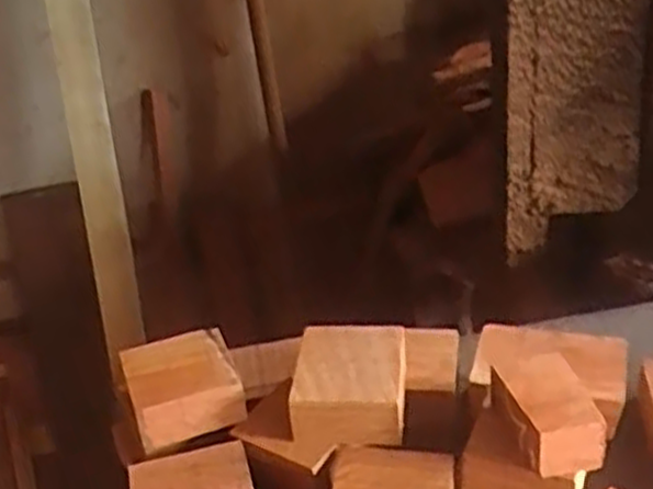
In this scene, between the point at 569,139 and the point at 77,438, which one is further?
the point at 77,438

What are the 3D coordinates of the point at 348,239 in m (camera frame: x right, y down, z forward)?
(0.036, -0.008, 1.443)

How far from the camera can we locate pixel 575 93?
0.778 metres

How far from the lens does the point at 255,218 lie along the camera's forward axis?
4.765ft

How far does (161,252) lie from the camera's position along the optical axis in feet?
4.743

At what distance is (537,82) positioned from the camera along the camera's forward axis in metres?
0.771

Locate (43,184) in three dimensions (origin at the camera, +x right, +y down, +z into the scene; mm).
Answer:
(-461, -97, 1396)

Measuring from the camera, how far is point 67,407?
1456 mm

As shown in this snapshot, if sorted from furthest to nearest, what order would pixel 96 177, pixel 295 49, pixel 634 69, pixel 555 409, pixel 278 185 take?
1. pixel 278 185
2. pixel 295 49
3. pixel 96 177
4. pixel 634 69
5. pixel 555 409

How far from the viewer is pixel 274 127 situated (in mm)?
1336

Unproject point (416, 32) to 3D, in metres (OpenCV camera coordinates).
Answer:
(0.131, -0.310, 1.272)

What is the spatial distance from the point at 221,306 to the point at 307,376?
3.653 feet

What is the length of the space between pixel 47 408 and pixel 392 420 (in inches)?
46.00

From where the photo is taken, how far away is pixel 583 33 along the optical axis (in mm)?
752

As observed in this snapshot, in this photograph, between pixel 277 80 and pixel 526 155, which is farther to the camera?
pixel 277 80

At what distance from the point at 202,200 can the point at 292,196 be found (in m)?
0.148

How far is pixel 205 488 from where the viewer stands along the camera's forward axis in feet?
1.389

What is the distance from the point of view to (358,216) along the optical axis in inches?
55.27

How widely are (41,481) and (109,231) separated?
577 millimetres

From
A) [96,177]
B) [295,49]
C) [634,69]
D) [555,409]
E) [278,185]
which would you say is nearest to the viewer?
[555,409]

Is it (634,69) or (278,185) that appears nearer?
(634,69)

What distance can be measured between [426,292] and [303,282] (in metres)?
0.219

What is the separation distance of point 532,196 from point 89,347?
89.0 cm
